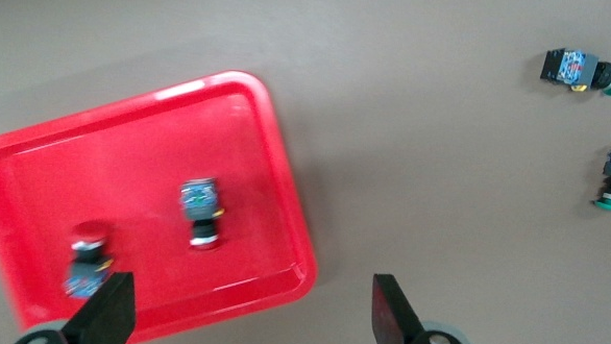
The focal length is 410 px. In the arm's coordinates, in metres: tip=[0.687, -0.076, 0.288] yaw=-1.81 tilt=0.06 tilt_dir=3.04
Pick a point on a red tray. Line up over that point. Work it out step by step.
Red tray: pixel (114, 162)
Spot straight below the gripper: (268, 151)
Gap right in the image ≈ -0.175 m
Gap up in the image ≈ -0.014 m
Image right, in the arm's axes = (cos(yaw), sin(yaw)) = (cos(-1.81), sin(-1.81)) = (-0.237, -0.972)
Image up, in the arm's axes = (-sin(yaw), cos(yaw)) = (0.972, -0.237)
Move = gap right · image right + gap up · image up = -0.175 · (-0.237, -0.972) + (-0.014) · (0.972, -0.237) = (0.028, 0.173) m
New position = tip + move = (0.687, -0.076) + (0.028, 0.173) = (0.715, 0.097) m
Distance to move = √(0.028² + 0.173²) = 0.175 m
Lined up before the move (within 0.02 m)? 0.175 ≥ 0.02, so no
